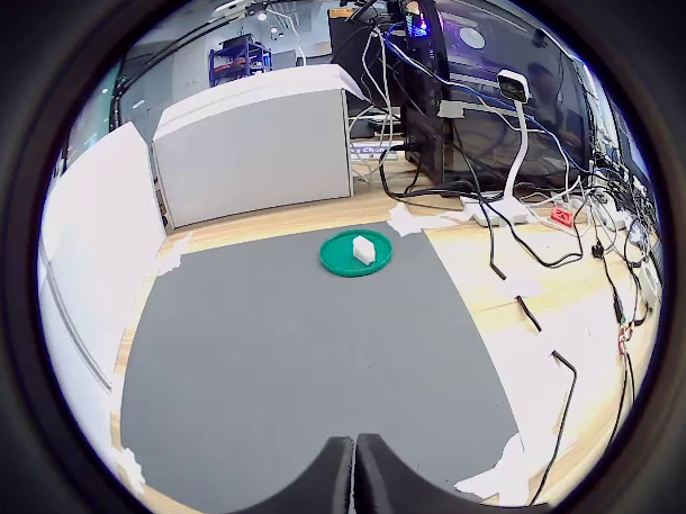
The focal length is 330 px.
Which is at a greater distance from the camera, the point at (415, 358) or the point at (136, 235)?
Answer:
The more distant is the point at (136, 235).
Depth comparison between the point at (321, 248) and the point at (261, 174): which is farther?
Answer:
The point at (261, 174) lies farther out.
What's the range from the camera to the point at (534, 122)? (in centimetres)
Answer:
About 38.7 cm from the camera.
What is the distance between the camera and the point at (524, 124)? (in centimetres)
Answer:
Close to 36.3 cm.
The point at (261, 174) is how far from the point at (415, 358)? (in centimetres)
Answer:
It's about 36.4 cm.
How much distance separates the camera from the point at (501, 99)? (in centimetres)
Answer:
38.6 cm from the camera.
